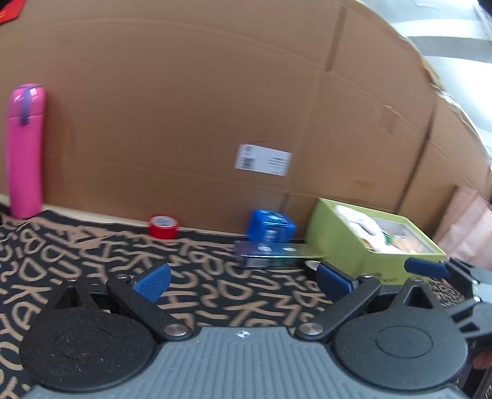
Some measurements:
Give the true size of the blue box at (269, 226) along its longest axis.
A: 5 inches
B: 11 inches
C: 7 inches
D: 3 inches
D
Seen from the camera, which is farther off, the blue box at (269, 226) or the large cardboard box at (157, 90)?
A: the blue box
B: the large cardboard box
A
